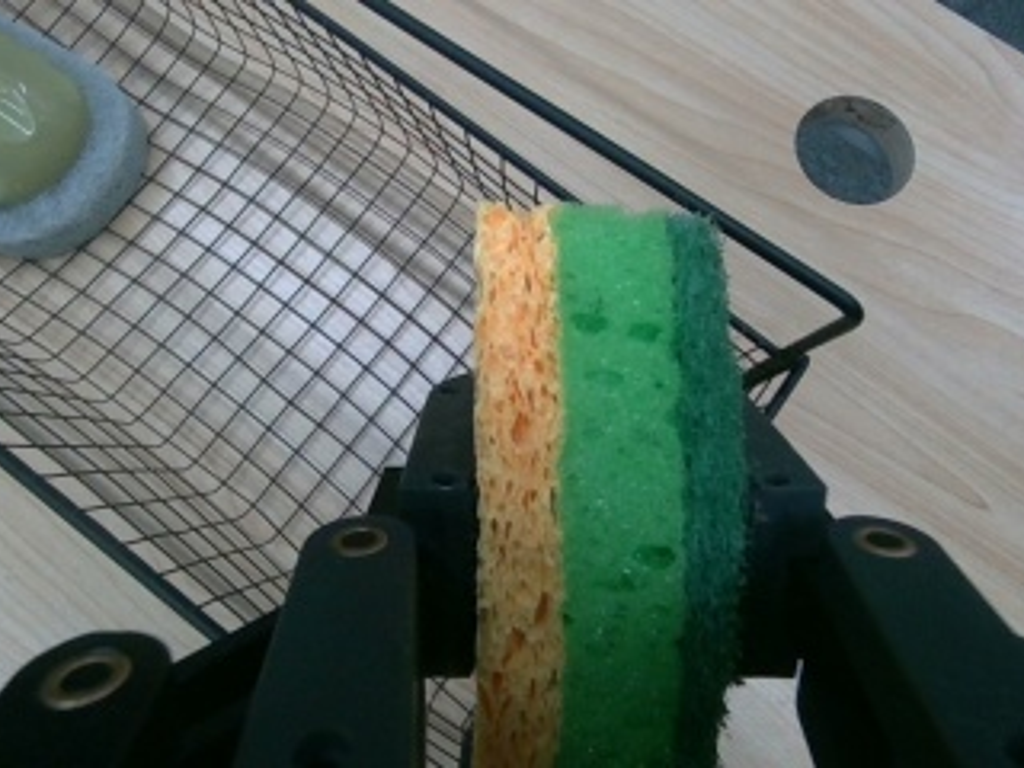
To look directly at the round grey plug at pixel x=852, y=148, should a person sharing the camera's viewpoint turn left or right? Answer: Right.
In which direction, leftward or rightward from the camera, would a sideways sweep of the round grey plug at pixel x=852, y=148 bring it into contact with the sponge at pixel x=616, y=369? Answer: Leftward.
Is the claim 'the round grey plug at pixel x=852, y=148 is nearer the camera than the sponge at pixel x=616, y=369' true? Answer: No.
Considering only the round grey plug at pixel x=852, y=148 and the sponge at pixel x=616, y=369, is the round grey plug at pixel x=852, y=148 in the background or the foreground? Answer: The background.
